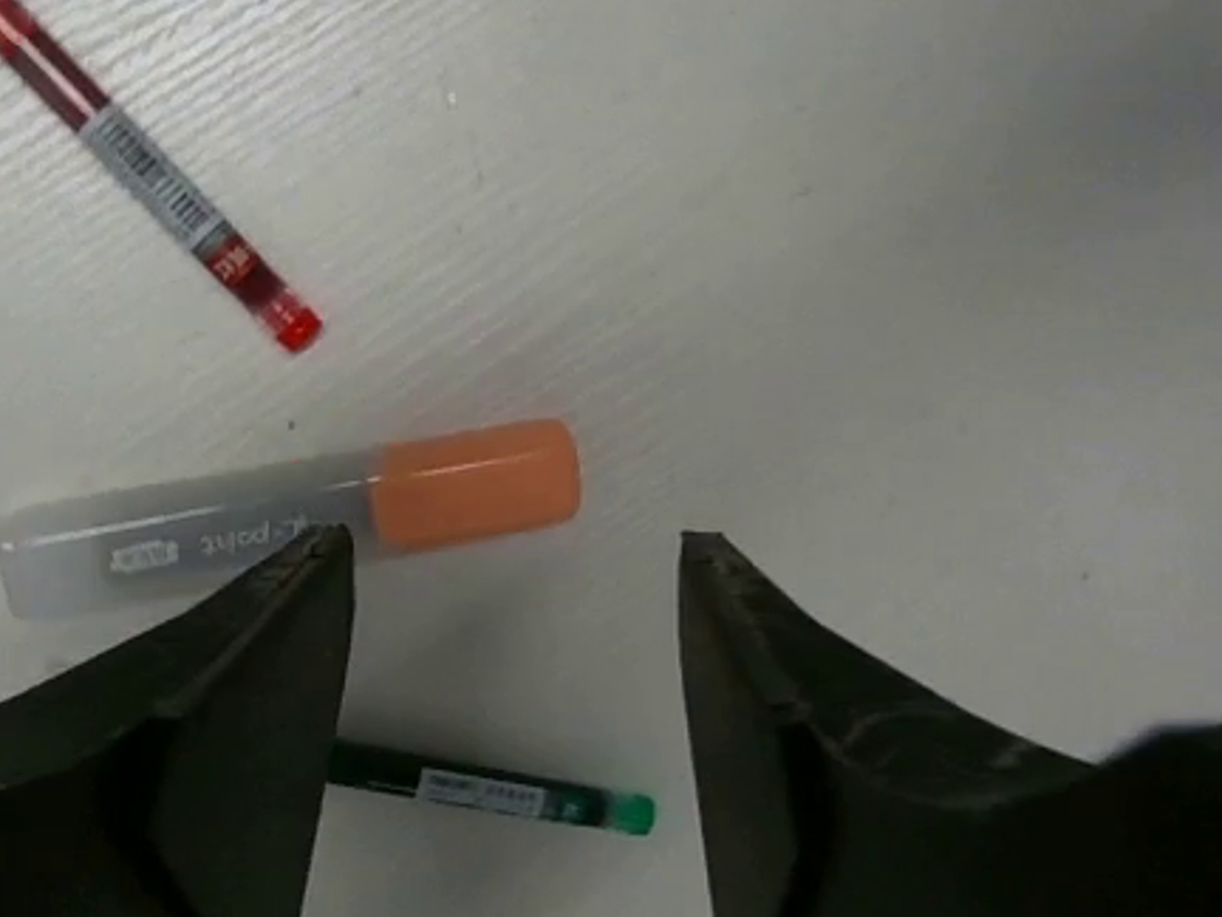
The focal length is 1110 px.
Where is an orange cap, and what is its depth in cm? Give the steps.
Location: (493, 482)
Endpoints: (371, 504), (577, 468)
Size in the image = √((577 − 371)² + (504 − 468)²) = 209 px
Real size ≈ 4.4 cm
Distance = focal length × real size / size in the image = 1110 × 4.4 / 209 = 23.4 cm
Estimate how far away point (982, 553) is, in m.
0.285
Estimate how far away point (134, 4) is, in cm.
21.5
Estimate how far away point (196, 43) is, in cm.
21.9
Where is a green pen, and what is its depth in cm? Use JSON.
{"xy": [360, 765], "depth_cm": 24.4}
